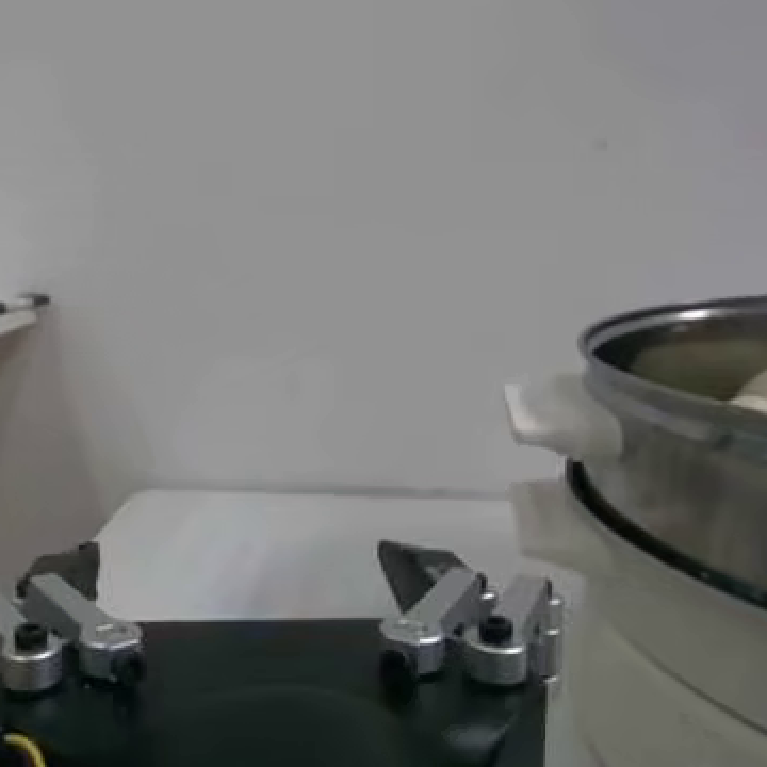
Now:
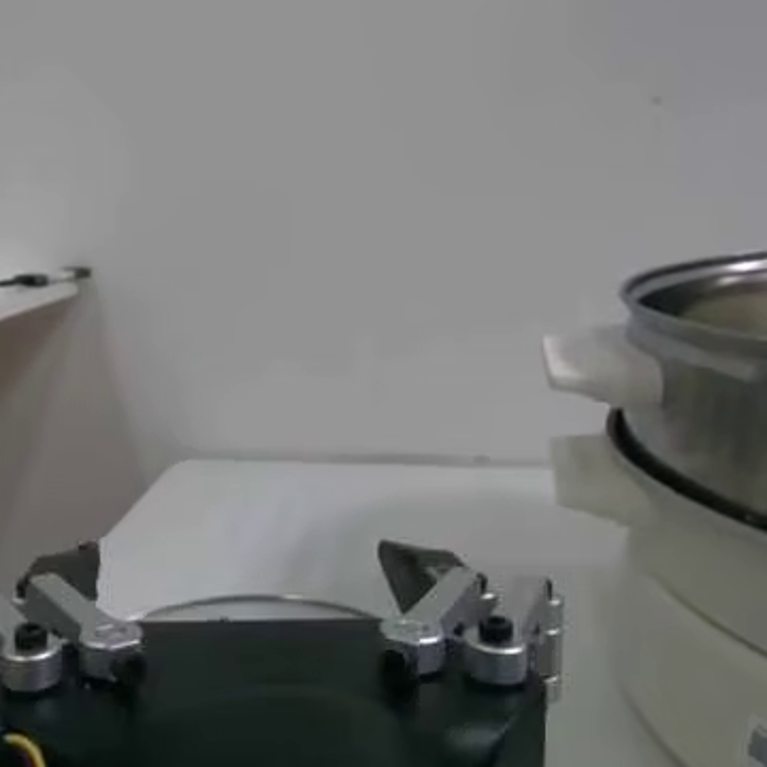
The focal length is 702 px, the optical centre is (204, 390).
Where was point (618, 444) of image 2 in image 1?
[578, 494]
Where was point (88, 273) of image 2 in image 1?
[47, 301]
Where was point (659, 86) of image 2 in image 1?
[607, 132]
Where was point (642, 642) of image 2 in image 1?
[601, 688]
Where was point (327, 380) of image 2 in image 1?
[287, 410]
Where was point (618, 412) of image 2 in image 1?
[578, 464]
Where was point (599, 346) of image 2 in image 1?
[560, 397]
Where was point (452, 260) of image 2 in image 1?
[411, 295]
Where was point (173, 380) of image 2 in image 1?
[133, 409]
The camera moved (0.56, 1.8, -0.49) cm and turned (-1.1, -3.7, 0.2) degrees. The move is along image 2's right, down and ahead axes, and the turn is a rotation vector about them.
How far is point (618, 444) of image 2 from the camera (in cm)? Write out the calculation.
In image 1: (578, 494)
Lens distortion: small
Corrected for the turn = (578, 494) rotated by (1.1, 3.7, -0.2) degrees = (638, 482)
Disparity in y = 482 - 444 = 38 px
Pixels from centre = 482 - 390 = 92 px
Depth = (focal length × move down - pixels from centre × move ahead) / disparity = (702 × 1.8 - 92 × (-0.49)) / 38 = (1263.6 - (-45.08)) / 38 = 1308.68 / 38 = 34.4 cm
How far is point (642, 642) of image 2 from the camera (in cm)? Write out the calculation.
In image 1: (601, 688)
Lens distortion: small
Corrected for the turn = (601, 688) rotated by (1.1, 3.7, -0.2) degrees = (661, 682)
Disparity in y = 682 - 642 = 40 px
Pixels from centre = 682 - 390 = 292 px
Depth = (focal length × move down - pixels from centre × move ahead) / disparity = (702 × 1.8 - 292 × (-0.49)) / 40 = (1263.6 - (-143.08)) / 40 = 1406.68 / 40 = 35.2 cm
